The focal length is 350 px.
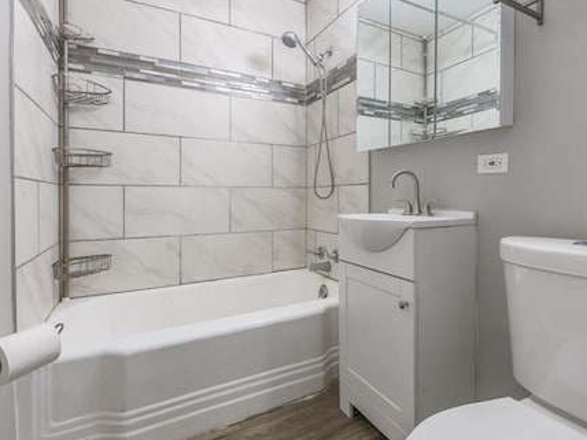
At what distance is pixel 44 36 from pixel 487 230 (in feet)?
6.69

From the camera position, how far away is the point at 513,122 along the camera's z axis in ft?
3.78

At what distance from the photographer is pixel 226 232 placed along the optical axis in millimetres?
2329

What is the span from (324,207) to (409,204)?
0.88 m

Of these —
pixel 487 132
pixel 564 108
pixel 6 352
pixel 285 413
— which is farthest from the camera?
pixel 285 413

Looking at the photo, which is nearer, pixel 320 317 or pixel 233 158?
pixel 320 317

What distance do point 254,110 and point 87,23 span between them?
3.34 ft

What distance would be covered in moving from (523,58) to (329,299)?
1.33 metres

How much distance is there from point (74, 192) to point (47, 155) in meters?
0.33

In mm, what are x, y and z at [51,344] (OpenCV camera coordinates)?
(-603, 308, 943)

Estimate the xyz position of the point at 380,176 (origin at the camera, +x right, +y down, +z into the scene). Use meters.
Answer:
(0.48, -0.24, 1.84)

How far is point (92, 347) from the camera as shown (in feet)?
4.52

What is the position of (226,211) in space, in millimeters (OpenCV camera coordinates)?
(-427, -64, 2319)

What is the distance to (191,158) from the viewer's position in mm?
2193

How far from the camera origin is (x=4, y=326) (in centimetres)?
109

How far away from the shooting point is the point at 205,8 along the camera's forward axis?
2139 mm

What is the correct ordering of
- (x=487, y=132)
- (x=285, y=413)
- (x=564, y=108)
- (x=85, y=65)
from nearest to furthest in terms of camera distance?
(x=564, y=108), (x=487, y=132), (x=285, y=413), (x=85, y=65)

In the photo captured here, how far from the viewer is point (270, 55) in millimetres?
2360

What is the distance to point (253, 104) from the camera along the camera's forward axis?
233 cm

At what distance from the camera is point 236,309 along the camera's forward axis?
2.28 m

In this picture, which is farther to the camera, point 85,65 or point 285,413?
point 85,65

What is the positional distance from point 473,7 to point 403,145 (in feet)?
2.08
